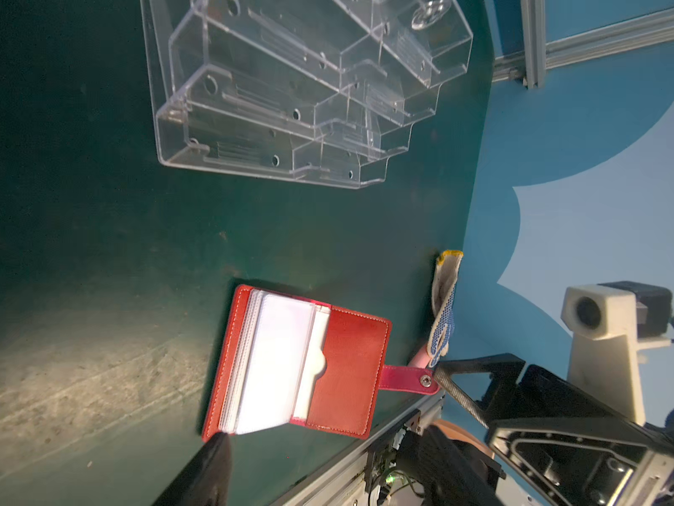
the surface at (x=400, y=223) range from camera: 395 millimeters
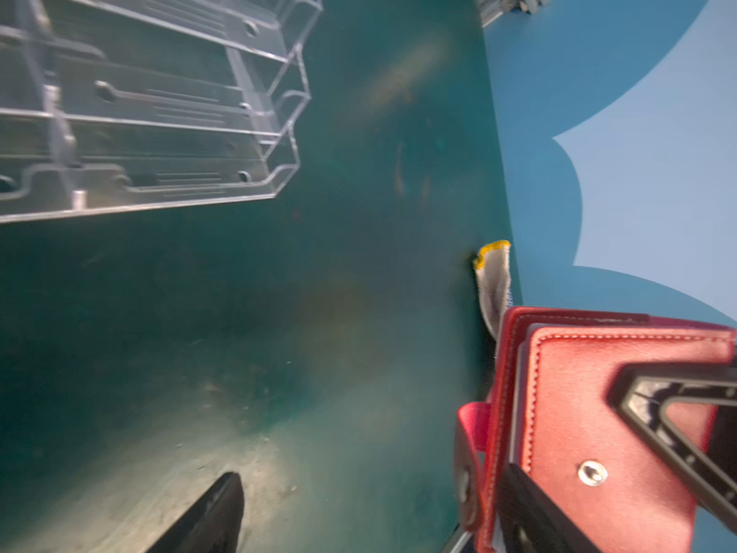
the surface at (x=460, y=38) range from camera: 470 millimeters
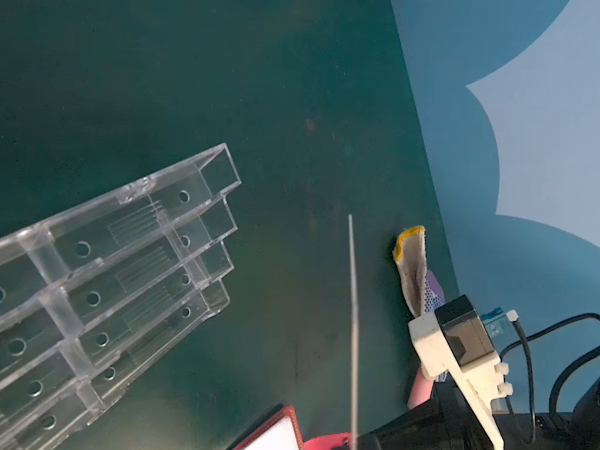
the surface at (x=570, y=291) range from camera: 594 millimeters
